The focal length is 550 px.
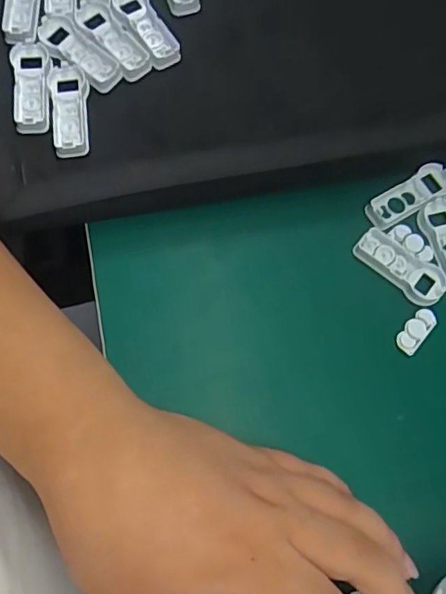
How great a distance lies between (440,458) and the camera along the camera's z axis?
0.34 meters

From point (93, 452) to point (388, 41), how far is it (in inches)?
11.66

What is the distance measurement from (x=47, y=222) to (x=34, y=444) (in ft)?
0.43

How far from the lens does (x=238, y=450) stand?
24.9 cm

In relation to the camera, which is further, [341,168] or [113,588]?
[341,168]

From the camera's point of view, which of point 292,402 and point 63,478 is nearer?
point 63,478

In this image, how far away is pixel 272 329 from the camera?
12.94 inches

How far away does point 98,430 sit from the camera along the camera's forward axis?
0.741ft

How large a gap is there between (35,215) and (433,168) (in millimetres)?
234

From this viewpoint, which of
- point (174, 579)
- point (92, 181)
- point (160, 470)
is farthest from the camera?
point (92, 181)

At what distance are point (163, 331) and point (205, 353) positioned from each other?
1.11 inches

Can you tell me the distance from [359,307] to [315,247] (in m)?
0.04

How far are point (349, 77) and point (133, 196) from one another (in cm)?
14.8

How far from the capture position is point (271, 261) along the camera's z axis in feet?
1.08

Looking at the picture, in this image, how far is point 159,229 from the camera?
1.068 ft

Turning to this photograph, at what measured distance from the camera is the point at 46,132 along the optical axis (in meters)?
0.33

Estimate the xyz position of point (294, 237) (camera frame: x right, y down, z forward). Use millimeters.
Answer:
(41, -33, 331)

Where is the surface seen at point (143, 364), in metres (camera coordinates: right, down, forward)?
(-0.047, 0.040, 0.321)

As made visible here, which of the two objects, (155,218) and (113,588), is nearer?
(113,588)

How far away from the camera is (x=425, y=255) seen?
1.105 feet

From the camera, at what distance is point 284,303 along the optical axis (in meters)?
0.33

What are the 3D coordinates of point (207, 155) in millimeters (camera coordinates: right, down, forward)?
(-9, -76, 315)

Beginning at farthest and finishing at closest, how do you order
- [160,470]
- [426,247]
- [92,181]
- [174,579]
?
[426,247] > [92,181] > [160,470] > [174,579]
